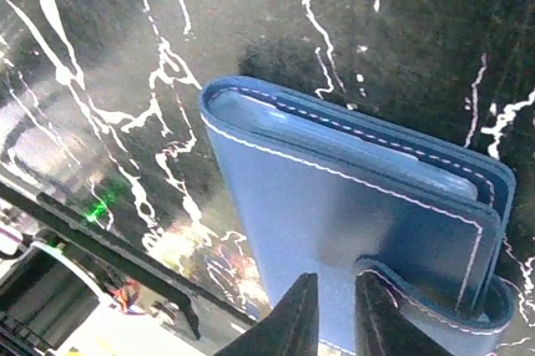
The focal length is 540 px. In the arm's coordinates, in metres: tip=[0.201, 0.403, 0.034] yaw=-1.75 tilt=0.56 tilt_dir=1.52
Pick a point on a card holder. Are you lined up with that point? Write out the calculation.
Card holder: at (362, 197)
Where the gripper would land: (343, 270)
Offset right in the picture ≈ 0.005 m
Offset up in the picture ≈ 0.036 m
Picture right, in the arm's axes = (cos(yaw), sin(yaw)) = (cos(-1.75), sin(-1.75)) = (-0.178, -0.984)
Picture up, in the arm's axes = (-sin(yaw), cos(yaw)) = (0.984, -0.178)
Move = offset right × picture right + offset up × picture up = 0.005 × (-0.178, -0.984) + 0.036 × (0.984, -0.178) = (0.035, -0.011) m
Target = tip + move = (0.201, 0.403) + (0.035, -0.011) = (0.236, 0.392) m
Distance to move = √(0.035² + (-0.011)²) = 0.037 m
Lined up (within 0.02 m)? 0.037 ≥ 0.02, so no
